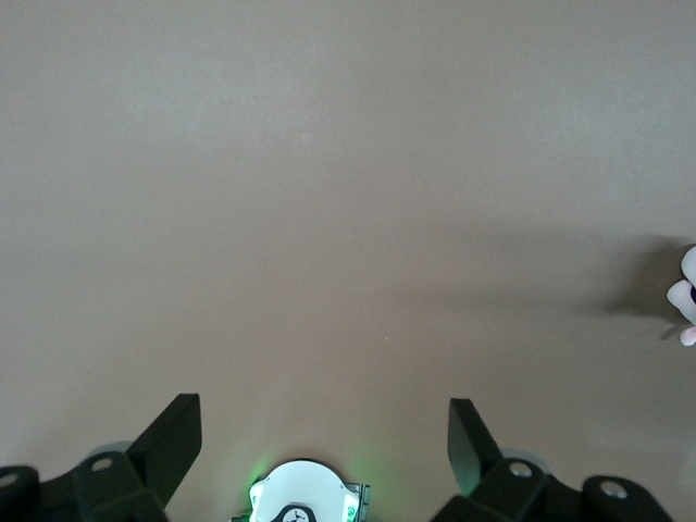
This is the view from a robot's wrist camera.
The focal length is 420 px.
Query: What's the z-distance of the point at (85,445) from the camera? Roughly is fine.
Result: 29 in
Query: Could you figure out which of the point at (262,42) and the point at (361,483) is farther away?
Result: The point at (361,483)
Query: Camera distance of the point at (448,344)? Roughly is fine.
Result: 25 in
Query: is the camera less than 18 in away from the point at (226,103)
Write 1 for yes and 0 for no.
Result: 0
Query: distance the point at (629,402) and the point at (448,344)
Roughly is fine.
Result: 12 in
Query: what depth is the point at (132,253) at
Roughly is fine.
Result: 25 in
